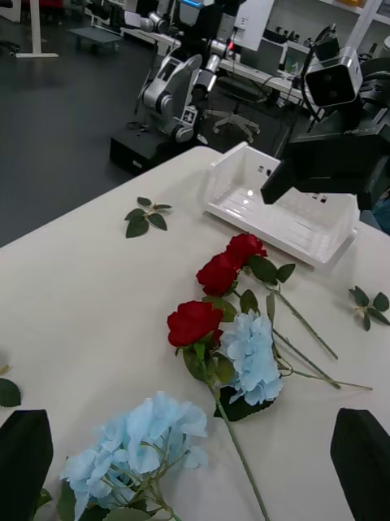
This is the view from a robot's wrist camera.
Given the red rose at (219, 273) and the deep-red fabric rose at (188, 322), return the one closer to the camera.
The deep-red fabric rose
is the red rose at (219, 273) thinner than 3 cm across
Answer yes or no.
No
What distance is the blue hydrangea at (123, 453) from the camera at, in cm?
33.0 cm
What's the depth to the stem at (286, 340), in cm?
57.1 cm
